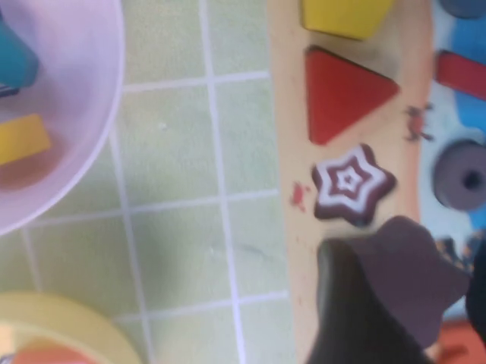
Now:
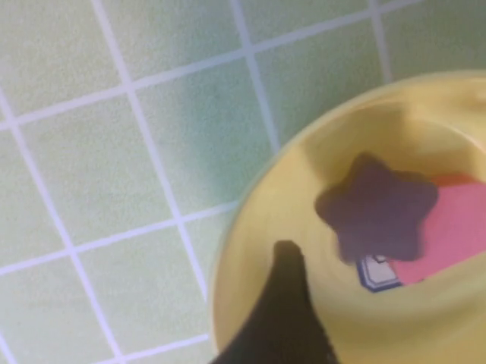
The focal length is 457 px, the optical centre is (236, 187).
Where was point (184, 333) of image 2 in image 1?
out of view
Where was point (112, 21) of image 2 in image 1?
out of view
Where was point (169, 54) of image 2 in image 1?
out of view
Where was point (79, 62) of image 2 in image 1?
out of view
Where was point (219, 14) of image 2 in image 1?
out of view
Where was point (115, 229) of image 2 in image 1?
out of view
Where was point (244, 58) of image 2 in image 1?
out of view
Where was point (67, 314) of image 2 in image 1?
out of view
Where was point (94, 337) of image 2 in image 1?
out of view
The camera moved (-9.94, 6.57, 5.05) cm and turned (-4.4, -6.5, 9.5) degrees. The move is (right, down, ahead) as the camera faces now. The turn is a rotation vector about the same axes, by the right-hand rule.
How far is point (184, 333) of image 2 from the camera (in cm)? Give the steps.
Match in image 1: out of view, so can't triangulate
Depth ≈ 17.7 cm
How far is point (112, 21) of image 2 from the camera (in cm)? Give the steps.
Match in image 1: out of view, so can't triangulate
Depth ≈ 14.8 cm
